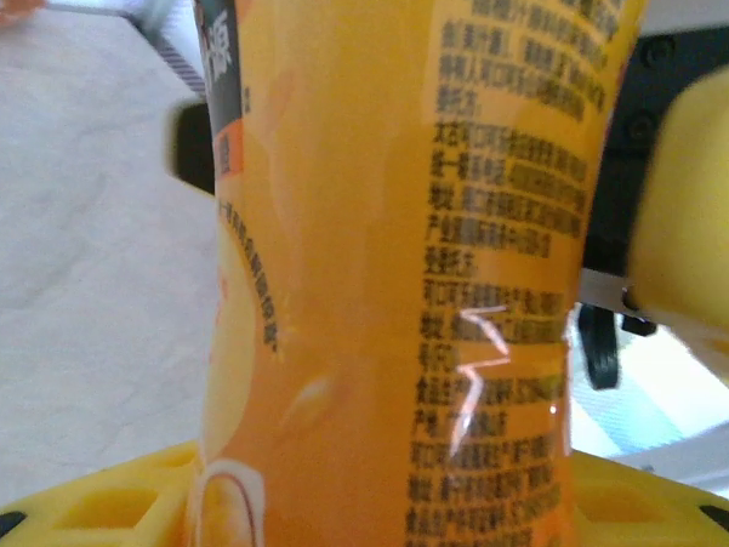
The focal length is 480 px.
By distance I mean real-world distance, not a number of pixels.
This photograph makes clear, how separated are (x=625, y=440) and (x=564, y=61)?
0.784 m

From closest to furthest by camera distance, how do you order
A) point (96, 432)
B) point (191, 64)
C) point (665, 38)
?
point (665, 38)
point (96, 432)
point (191, 64)

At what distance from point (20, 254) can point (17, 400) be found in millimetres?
125

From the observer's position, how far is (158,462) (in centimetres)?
7.5

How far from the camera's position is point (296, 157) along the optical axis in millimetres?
52

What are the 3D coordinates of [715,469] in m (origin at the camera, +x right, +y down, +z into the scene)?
(0.260, 0.146, 0.354)

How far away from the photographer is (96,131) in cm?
50.6

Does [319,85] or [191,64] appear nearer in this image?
[319,85]

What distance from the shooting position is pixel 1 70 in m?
0.469

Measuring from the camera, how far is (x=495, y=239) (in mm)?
50

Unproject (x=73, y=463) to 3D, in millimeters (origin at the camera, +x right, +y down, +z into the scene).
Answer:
(-195, 128, 310)

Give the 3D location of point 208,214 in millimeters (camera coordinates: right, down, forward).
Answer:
(-180, -68, 544)

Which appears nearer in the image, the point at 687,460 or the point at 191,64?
the point at 687,460

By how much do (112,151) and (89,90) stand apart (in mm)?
95

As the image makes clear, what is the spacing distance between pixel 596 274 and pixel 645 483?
0.062m

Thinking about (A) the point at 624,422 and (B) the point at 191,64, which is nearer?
(A) the point at 624,422

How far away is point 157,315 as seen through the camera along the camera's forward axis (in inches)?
16.57

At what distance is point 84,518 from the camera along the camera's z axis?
63 mm

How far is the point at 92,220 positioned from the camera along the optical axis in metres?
0.435

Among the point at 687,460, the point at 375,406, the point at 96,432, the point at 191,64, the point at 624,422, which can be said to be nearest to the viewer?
the point at 375,406

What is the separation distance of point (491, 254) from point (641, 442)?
2.553 ft

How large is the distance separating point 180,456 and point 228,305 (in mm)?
35

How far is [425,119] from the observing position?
0.048 metres
